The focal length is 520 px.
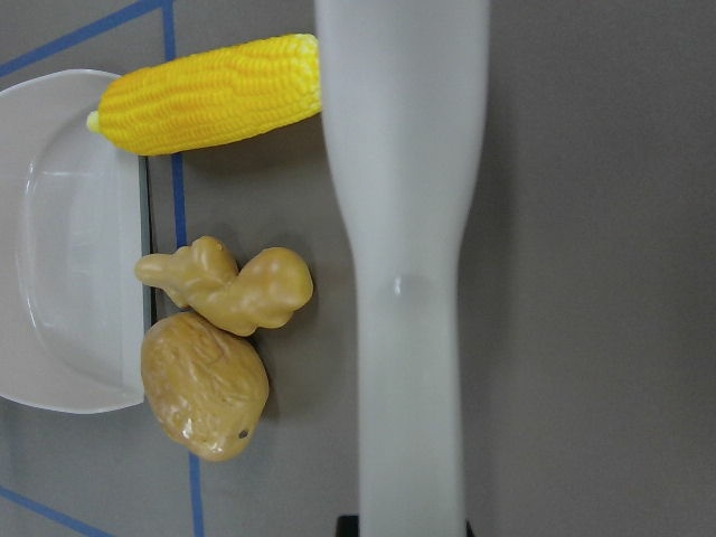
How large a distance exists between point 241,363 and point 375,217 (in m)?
0.190

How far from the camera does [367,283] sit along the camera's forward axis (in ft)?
0.442

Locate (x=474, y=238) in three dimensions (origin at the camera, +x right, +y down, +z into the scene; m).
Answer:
(0.054, -0.013, 0.241)

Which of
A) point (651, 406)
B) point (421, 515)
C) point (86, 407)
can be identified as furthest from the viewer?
point (86, 407)

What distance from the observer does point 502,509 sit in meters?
0.243

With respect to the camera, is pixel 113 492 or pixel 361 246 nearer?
pixel 361 246

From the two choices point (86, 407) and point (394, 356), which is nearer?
point (394, 356)

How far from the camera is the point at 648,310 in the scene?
20.6 cm

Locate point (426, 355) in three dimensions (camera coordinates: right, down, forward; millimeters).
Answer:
(17, 22, 127)

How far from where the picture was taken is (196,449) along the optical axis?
0.923 feet

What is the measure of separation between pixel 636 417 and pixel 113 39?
399 mm

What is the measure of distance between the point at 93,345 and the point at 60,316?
0.163 feet

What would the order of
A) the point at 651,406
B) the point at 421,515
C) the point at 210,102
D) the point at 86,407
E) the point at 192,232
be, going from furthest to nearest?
the point at 86,407
the point at 192,232
the point at 210,102
the point at 651,406
the point at 421,515

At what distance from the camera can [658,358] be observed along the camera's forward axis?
0.206m

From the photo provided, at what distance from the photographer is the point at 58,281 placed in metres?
0.420

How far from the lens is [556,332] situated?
8.85 inches

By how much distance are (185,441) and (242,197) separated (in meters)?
0.143

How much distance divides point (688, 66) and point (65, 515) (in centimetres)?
54.5

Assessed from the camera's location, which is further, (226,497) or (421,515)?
(226,497)

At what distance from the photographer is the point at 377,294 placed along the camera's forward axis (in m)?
0.133

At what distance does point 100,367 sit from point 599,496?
34.0 cm

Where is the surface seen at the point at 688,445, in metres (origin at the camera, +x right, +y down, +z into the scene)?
(0.129, 0.070, 0.202)

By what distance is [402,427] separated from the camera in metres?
0.123
